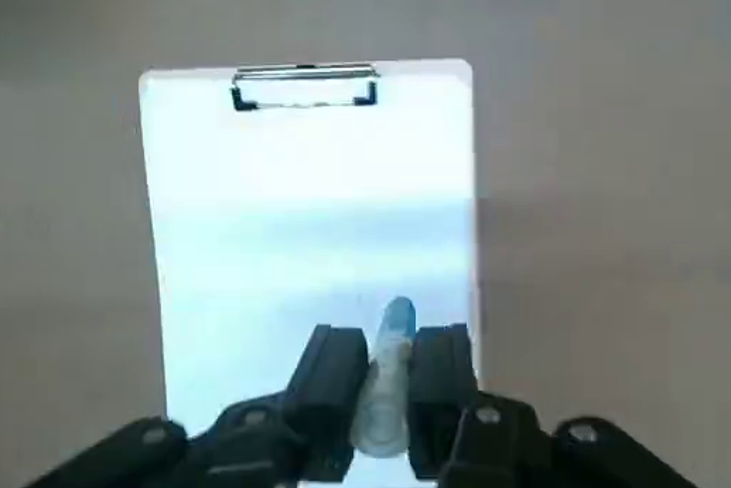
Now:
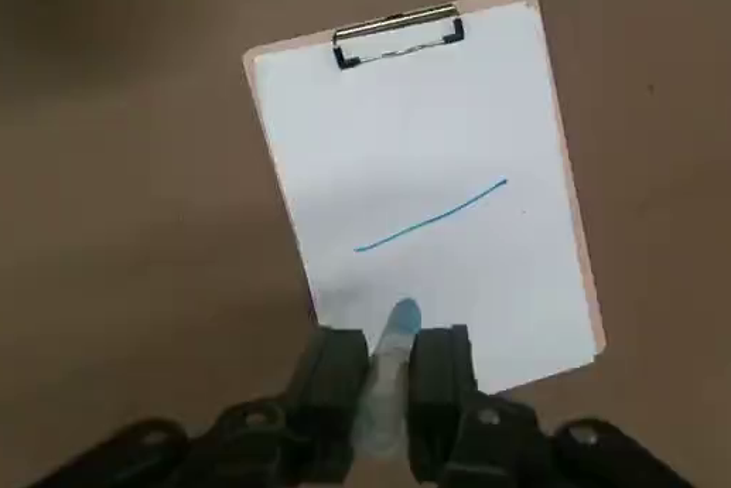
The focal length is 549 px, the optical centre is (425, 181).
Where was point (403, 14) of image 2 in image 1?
[316, 66]
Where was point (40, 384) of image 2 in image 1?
out of view
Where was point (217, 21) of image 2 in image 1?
[119, 37]
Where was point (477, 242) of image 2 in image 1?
[351, 324]
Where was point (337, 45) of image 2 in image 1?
[236, 85]
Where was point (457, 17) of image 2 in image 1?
[373, 80]
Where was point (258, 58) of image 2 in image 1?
[148, 82]
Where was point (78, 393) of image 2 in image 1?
out of view
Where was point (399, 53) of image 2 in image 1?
[302, 105]
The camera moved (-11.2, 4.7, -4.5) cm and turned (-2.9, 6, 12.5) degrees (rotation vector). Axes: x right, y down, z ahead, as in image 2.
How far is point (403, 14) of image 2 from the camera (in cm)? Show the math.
Same point in image 1: (316, 66)
Lens distortion: small
Without the rotation = (316, 66) rotated by (2.9, -6, -12.5) degrees = (227, 67)
Shift in x = 227 - 403 = -176 px
Pixels from centre = 227 - 425 = -198 px
Depth = (focal length * move right - pixels from centre * move ahead) / shift = (549 * (-11.2) - (-198) * (-4.5)) / (-176) = (-6148.8 - 891) / (-176) = -7039.8 / (-176) = 40.0 cm
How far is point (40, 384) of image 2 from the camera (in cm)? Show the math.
Same point in image 1: out of view, so can't triangulate
Depth ≈ 38.2 cm
